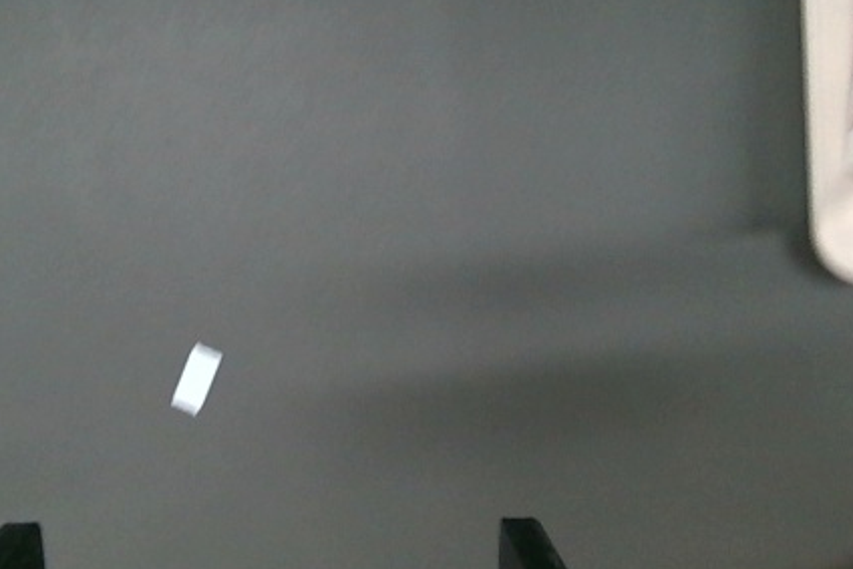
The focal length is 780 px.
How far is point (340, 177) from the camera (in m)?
0.441
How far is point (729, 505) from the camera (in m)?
0.465
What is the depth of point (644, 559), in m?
0.473
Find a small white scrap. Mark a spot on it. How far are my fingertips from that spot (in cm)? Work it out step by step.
Where the fingertips would meet: at (265, 525), depth ≈ 16.3 cm
Small white scrap: at (198, 381), depth ≈ 46.6 cm
Ahead = object depth - fingertip depth = 46.6 - 16.3 = 30.3 cm
Right of the fingertips ≈ -6.3 cm
Down from the fingertips ≈ 1.0 cm
Straight-line distance = sqrt(ahead^2 + right^2 + down^2) = sqrt(30.3^2 + (-6.3)^2 + 1.0^2) = 31.0 cm
